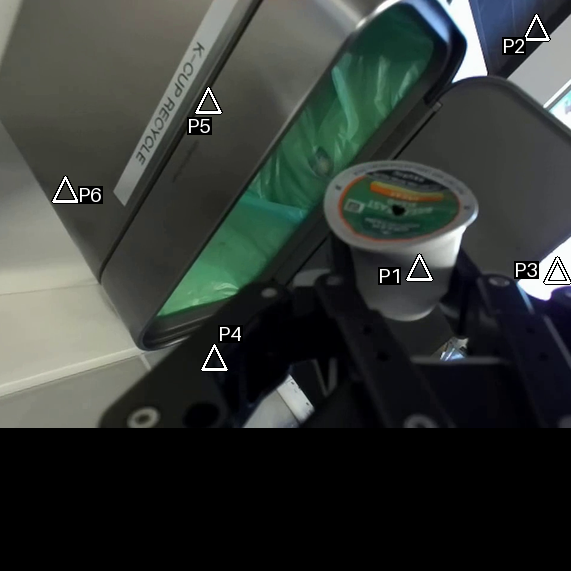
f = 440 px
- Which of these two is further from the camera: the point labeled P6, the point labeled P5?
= point labeled P6
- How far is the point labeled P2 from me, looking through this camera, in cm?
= 355.9
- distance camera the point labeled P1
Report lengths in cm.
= 13.8
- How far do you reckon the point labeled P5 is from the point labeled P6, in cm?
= 12.7
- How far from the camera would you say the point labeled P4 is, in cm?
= 9.4
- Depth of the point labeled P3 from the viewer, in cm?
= 331.8
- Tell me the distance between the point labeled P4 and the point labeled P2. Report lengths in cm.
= 436.9
